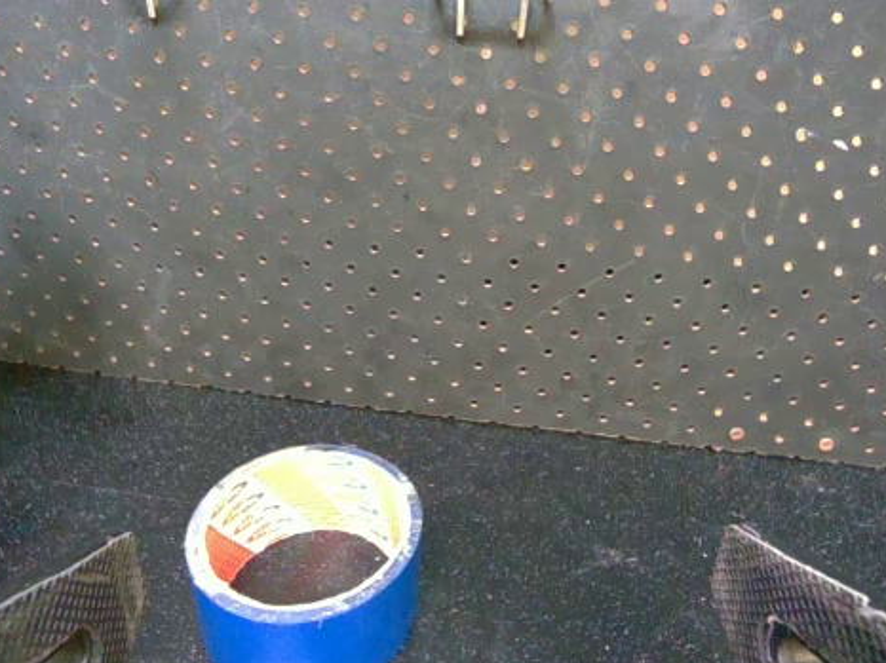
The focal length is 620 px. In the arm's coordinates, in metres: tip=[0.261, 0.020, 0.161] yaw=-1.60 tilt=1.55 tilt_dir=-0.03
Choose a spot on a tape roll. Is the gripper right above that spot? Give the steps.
Tape roll: pixel (307, 559)
Spot straight below the gripper: below the picture
Error right in the picture ≈ -0.050 m
Error up in the picture ≈ 0.130 m
Picture right, in the arm's axes = (cos(yaw), sin(yaw)) = (cos(-1.60), sin(-1.60)) = (-0.029, -1.000)
Picture up, in the arm's axes = (-sin(yaw), cos(yaw)) = (1.000, -0.029)
Move = error right × picture right + error up × picture up = -0.050 × (-0.029, -1.000) + 0.130 × (1.000, -0.029) = (0.131, 0.046) m
New position = tip + move = (0.261, 0.020) + (0.131, 0.046) = (0.392, 0.066) m
Length of the move = √(0.131² + 0.046²) = 0.139 m
Lined up (within 0.02 m)? 0.139 ≥ 0.02, so no
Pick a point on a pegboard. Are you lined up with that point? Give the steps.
Pegboard: pixel (588, 227)
Spot straight below the gripper: below the picture
Error right in the picture ≈ 0.079 m
Error up in the picture ≈ 0.241 m
Picture right, in the arm's axes = (cos(yaw), sin(yaw)) = (cos(-1.60), sin(-1.60)) = (-0.029, -1.000)
Picture up, in the arm's axes = (-sin(yaw), cos(yaw)) = (1.000, -0.029)
Move = error right × picture right + error up × picture up = 0.079 × (-0.029, -1.000) + 0.241 × (1.000, -0.029) = (0.239, -0.086) m
New position = tip + move = (0.261, 0.020) + (0.239, -0.086) = (0.500, -0.066) m
Length of the move = √(0.239² + (-0.086)²) = 0.254 m
Lined up (within 0.02 m)? 0.254 ≥ 0.02, so no
